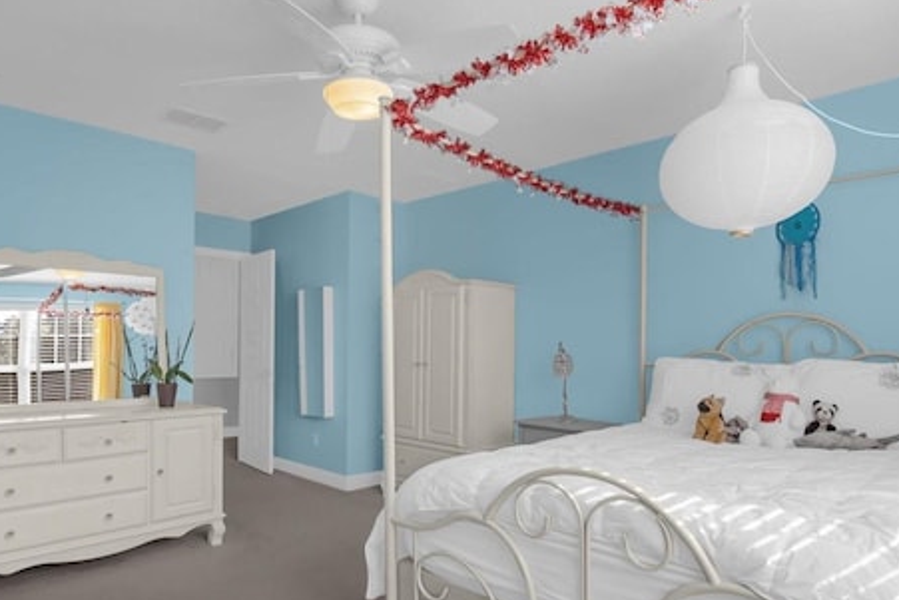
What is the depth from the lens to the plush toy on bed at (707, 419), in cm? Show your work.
Opposite edges: (713, 395), (708, 442)
Physical size parallel to the image plane ≈ 22.5 cm
Apparent size = sqrt((713 - 708)^2 + (442 - 395)^2) = 47 px
Focal length ≈ 620 px
Depth = focal length * physical size / apparent size = 620 * 22.5 / 47 = 296.8 cm
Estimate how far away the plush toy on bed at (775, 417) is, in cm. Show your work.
Opposite edges: (773, 379), (773, 447)
Physical size parallel to the image plane ≈ 31.0 cm
Apparent size = 447 - 379 = 68 px
Depth = focal length * physical size / apparent size = 620 * 31.0 / 68 = 282.6 cm
